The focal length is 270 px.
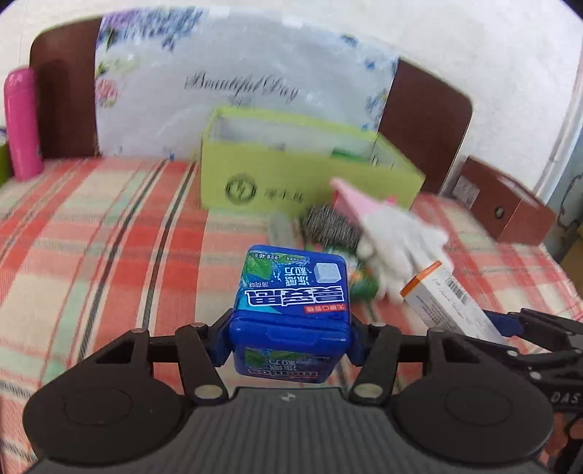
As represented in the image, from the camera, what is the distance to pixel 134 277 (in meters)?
0.217

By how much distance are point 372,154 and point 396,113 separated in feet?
0.291

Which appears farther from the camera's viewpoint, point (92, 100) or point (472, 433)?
point (92, 100)

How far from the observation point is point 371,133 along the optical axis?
1.377 feet

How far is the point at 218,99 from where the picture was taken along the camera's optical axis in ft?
1.167

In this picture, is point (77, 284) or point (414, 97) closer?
point (77, 284)

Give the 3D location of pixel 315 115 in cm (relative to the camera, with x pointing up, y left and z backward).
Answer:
(21.0, -4.5, -39.5)

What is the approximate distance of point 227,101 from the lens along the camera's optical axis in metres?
0.361

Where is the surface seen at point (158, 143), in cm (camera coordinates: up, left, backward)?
(16.9, 21.0, -38.4)

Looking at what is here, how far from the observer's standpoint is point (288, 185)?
0.299m

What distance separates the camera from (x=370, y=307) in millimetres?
253

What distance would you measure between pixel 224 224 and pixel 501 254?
499mm

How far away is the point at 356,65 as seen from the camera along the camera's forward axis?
34.6 cm

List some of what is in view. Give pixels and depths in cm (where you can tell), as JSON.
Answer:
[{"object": "brown box", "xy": [507, 204], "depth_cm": 39.7}, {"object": "blue mint box", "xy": [293, 303], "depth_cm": 12.1}, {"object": "pink bottle", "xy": [22, 124]}, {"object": "open green box", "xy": [302, 175], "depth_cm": 29.2}]

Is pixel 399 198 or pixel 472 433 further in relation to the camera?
pixel 399 198

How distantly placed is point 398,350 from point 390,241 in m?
0.192

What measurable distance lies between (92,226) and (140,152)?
199 mm

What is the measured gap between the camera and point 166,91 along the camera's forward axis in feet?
1.075
